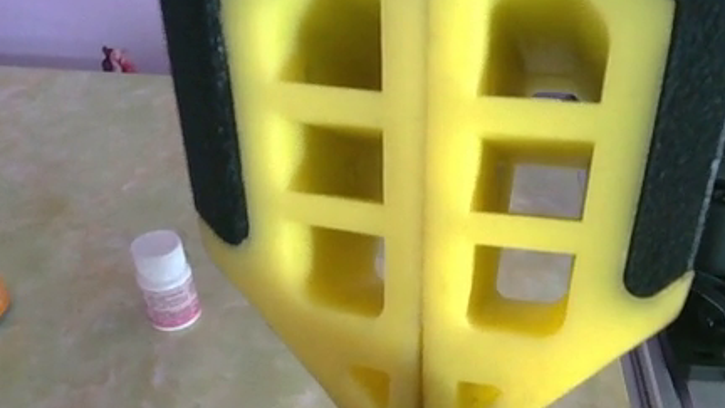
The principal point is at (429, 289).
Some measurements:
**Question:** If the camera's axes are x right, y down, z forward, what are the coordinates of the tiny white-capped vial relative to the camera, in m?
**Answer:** (-0.140, -0.011, 0.346)

